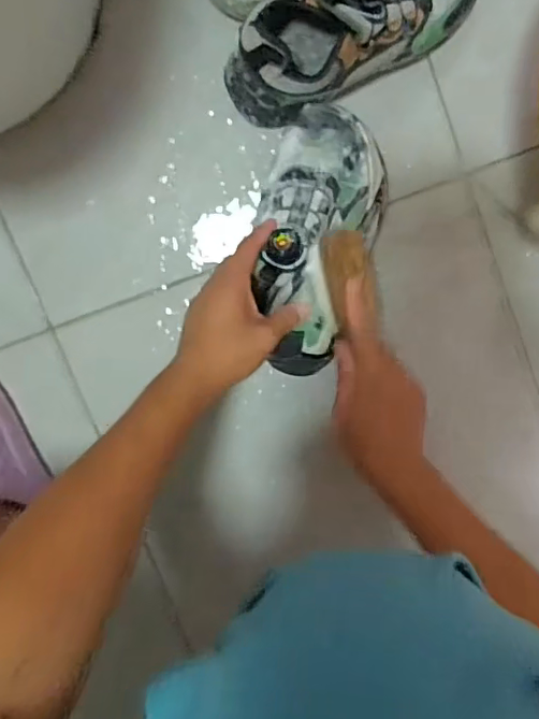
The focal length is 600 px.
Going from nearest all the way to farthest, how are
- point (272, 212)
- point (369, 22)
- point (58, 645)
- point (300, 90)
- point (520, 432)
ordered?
point (58, 645), point (369, 22), point (300, 90), point (272, 212), point (520, 432)

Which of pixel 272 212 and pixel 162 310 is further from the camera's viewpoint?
pixel 162 310

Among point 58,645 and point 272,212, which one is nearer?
point 58,645

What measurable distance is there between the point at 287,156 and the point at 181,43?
0.144 meters

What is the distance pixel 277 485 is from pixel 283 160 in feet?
0.980

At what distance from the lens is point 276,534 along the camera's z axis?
58.5 cm

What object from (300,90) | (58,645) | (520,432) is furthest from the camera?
(520,432)

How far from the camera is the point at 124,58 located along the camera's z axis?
0.511 m

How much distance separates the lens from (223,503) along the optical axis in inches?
22.73

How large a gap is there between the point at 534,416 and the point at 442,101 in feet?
0.988

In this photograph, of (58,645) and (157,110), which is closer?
(58,645)

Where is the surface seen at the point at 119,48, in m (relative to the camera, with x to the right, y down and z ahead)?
(-0.127, -0.268, 0.509)

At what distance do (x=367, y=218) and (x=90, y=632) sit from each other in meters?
0.340

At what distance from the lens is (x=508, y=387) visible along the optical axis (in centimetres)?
54.3

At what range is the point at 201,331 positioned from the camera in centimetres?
42.4

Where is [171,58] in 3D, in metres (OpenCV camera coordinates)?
(-0.084, -0.261, 0.509)

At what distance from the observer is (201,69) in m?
0.511

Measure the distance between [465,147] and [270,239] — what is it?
19.8 centimetres

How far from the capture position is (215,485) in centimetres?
57.6

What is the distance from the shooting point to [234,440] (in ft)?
1.869

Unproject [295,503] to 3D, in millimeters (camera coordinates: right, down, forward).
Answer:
(27, 136, 586)

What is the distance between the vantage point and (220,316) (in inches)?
17.04

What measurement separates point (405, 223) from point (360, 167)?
78 mm
